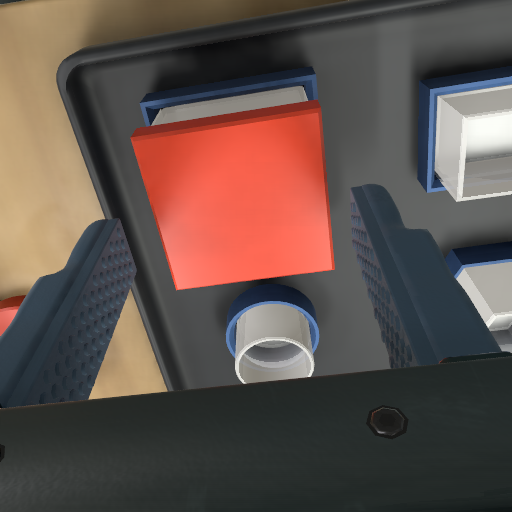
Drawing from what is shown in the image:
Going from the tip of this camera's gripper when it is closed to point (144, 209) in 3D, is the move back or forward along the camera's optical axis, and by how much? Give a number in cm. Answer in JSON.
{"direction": "forward", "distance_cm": 5.3}

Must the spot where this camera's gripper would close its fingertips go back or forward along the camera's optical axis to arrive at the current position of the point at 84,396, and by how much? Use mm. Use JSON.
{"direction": "back", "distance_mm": 40}

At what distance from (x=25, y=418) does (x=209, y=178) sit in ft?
0.321

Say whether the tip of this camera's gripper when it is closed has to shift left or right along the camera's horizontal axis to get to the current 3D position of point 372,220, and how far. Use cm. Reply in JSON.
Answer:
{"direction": "right", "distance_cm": 3.5}

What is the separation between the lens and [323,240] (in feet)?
0.537

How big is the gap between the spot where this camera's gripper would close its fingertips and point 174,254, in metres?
0.027

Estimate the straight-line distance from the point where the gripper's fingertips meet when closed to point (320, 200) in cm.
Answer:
2.8

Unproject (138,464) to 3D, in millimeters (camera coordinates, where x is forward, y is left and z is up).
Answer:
(58, 14, -25)

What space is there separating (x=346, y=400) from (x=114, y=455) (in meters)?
0.029

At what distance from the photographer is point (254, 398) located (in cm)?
6.4

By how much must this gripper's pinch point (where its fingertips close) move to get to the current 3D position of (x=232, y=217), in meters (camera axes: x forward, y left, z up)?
(0.007, 0.002, 0.005)

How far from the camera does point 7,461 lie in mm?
61

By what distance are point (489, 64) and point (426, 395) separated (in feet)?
0.512

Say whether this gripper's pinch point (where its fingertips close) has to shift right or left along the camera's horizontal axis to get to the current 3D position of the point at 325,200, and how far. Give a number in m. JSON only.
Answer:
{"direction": "right", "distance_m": 0.028}

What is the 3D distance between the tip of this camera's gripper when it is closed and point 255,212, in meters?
0.010

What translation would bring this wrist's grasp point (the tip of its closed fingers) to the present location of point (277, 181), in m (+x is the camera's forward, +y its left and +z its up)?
(0.000, -0.012, 0.015)

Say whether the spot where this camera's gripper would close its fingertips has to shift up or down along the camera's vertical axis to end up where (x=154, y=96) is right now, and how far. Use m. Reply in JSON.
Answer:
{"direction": "up", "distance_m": 0.049}

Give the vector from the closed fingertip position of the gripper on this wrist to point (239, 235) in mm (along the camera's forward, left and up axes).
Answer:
(10, 0, -1)

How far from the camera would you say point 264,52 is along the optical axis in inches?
6.80

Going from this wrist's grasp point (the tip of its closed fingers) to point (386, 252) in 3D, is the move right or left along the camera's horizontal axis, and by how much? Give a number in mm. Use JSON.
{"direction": "right", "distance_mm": 35}
